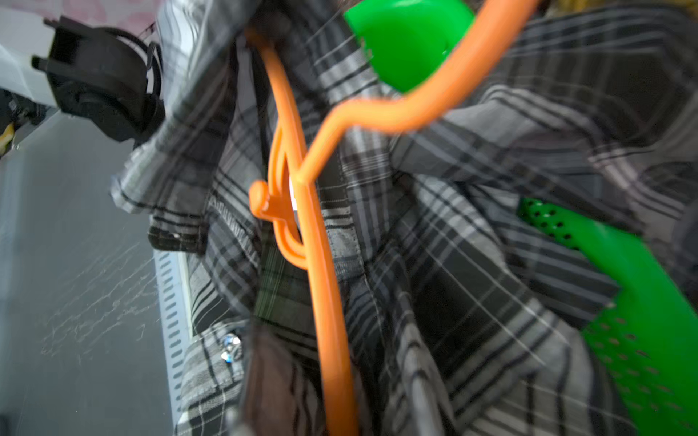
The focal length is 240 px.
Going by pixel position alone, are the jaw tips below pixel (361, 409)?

no

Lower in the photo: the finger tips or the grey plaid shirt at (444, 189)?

the finger tips

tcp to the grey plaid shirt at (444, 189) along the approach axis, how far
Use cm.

4.3

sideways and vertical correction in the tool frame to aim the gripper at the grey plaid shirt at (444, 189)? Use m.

0.044 right, 0.049 up

